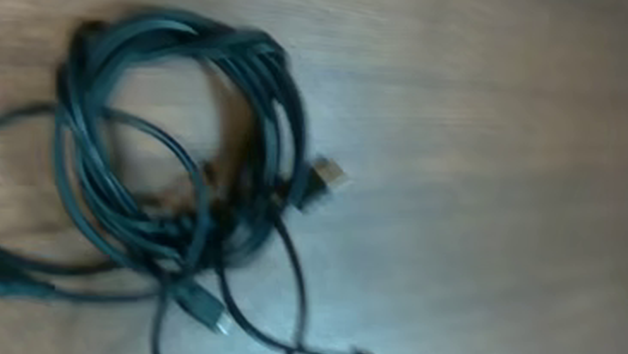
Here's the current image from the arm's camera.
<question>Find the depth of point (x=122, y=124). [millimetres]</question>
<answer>199 mm</answer>
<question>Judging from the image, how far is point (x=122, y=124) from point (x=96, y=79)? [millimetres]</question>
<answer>24 mm</answer>
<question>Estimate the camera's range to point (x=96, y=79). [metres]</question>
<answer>0.178 m</answer>
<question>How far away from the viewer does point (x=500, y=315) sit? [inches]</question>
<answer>15.6 in</answer>
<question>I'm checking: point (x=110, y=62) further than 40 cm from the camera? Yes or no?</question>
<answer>no</answer>
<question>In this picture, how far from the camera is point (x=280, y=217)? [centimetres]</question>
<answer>23.3 cm</answer>
